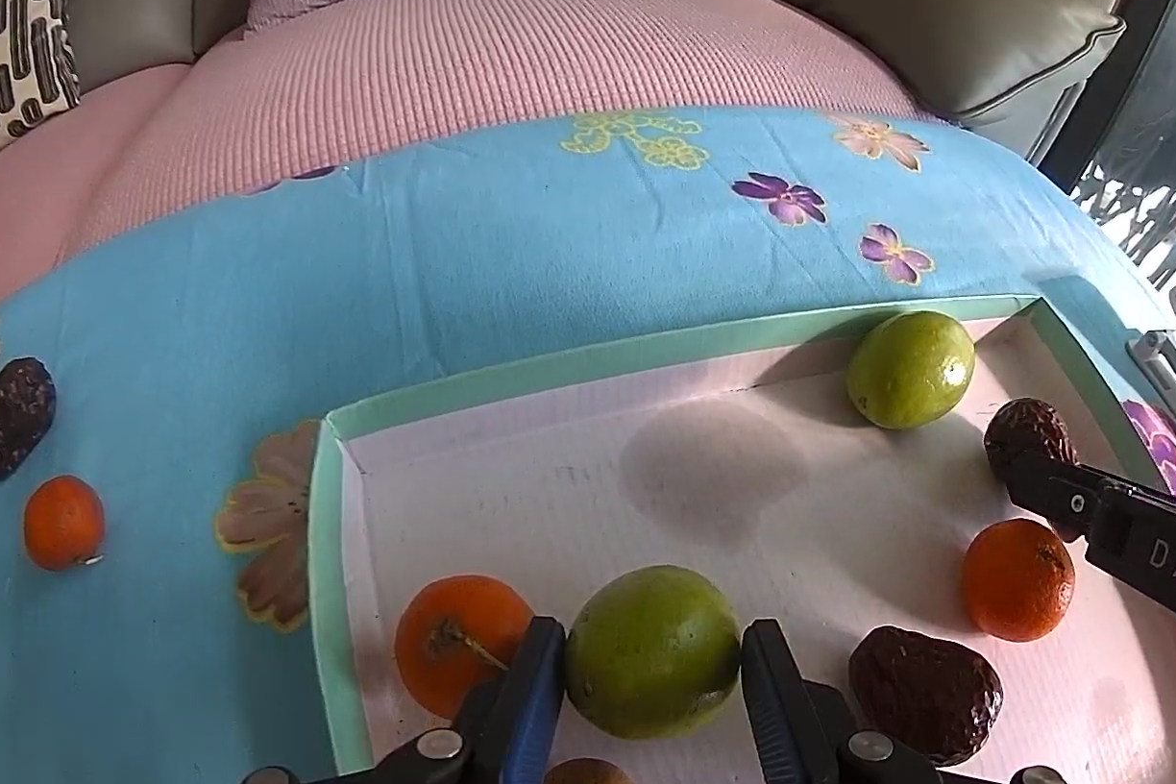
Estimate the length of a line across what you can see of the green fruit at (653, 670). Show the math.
Physical size ≈ 3.4 cm
Edge pixels: (653, 566), (653, 737)
Apparent size = 737 - 566 = 171 px
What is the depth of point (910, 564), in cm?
17.6
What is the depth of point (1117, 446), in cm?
19.5
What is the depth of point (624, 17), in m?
0.378
